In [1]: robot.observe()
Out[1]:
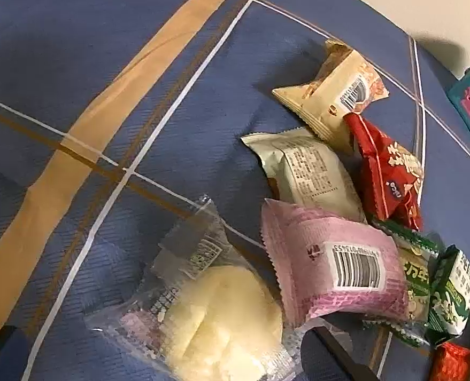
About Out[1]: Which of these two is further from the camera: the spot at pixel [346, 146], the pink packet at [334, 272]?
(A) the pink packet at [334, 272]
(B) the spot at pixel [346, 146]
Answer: B
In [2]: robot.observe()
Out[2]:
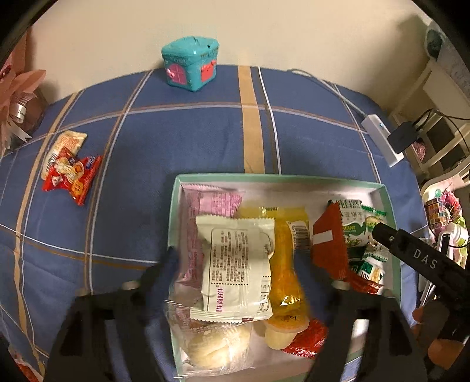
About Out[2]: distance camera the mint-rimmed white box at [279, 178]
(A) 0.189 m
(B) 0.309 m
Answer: A
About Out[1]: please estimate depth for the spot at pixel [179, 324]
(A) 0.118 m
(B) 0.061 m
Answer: A
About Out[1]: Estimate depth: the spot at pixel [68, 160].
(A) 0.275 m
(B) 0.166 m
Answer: B
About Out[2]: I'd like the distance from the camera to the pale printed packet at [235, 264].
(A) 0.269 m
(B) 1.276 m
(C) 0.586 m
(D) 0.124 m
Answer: D
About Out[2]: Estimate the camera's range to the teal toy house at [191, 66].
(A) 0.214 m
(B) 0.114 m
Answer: A
